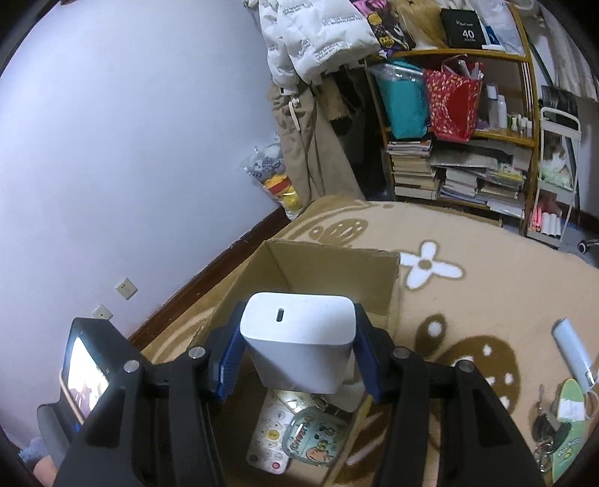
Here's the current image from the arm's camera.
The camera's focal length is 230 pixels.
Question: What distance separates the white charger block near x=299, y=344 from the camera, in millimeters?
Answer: The camera is 96 mm from the white charger block near x=299, y=344.

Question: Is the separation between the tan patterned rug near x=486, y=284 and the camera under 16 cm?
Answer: No

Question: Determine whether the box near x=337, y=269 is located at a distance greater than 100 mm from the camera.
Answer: Yes

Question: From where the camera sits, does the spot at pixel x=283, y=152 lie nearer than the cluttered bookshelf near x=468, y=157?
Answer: No

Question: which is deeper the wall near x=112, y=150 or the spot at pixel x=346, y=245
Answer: Farther: the wall near x=112, y=150

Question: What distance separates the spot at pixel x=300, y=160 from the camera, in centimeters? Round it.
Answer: The camera is 99 cm from the spot at pixel x=300, y=160.

